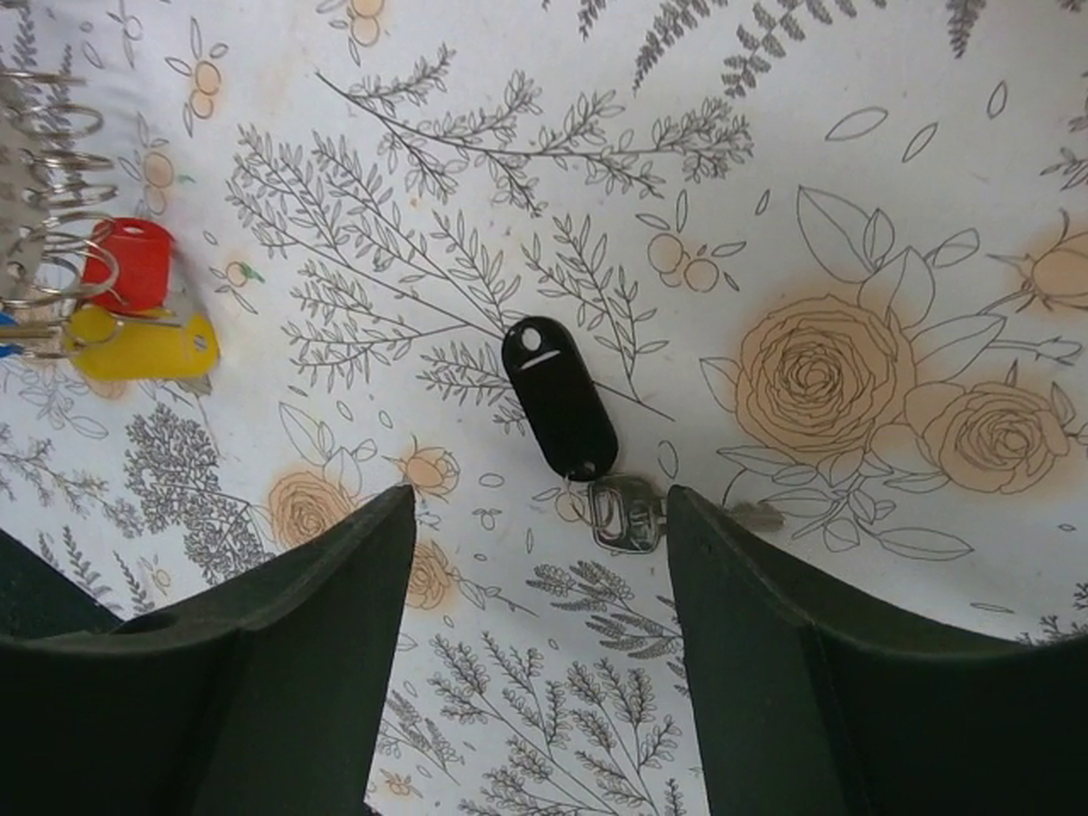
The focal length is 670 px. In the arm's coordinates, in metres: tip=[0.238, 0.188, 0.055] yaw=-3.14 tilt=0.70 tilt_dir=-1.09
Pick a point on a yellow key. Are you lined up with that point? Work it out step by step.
Yellow key: pixel (145, 347)
Going straight down, the gripper lands at: (592, 449)
Offset right in the image ≈ -0.135 m
Offset up in the image ≈ 0.024 m
Image right, in the arm's axes = (cos(yaw), sin(yaw)) = (cos(-3.14), sin(-3.14)) = (-1.000, -0.002)
Image up, in the arm's axes = (-sin(yaw), cos(yaw)) = (0.002, -1.000)
Move = offset right × image right + offset up × image up = -0.135 × (-1.000, -0.002) + 0.024 × (0.002, -1.000) = (0.135, -0.024) m
Goal = tip + move = (0.238, 0.188) + (0.135, -0.024) = (0.373, 0.164) m
Length of the move = √(0.135² + (-0.024)²) = 0.137 m
Lined up (within 0.02 m)? 0.137 ≥ 0.02, so no
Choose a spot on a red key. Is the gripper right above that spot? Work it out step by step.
Red key: pixel (138, 242)
Going straight down, the gripper lands at: (592, 449)
Offset right in the image ≈ -0.140 m
Offset up in the image ≈ 0.055 m
Image right, in the arm's axes = (cos(yaw), sin(yaw)) = (cos(-3.14), sin(-3.14)) = (-1.000, -0.002)
Image up, in the arm's axes = (-sin(yaw), cos(yaw)) = (0.002, -1.000)
Move = offset right × image right + offset up × image up = -0.140 × (-1.000, -0.002) + 0.055 × (0.002, -1.000) = (0.140, -0.055) m
Goal = tip + move = (0.238, 0.188) + (0.140, -0.055) = (0.378, 0.133) m
Length of the move = √(0.140² + (-0.055)²) = 0.150 m
Lined up (within 0.02 m)? 0.150 ≥ 0.02, so no
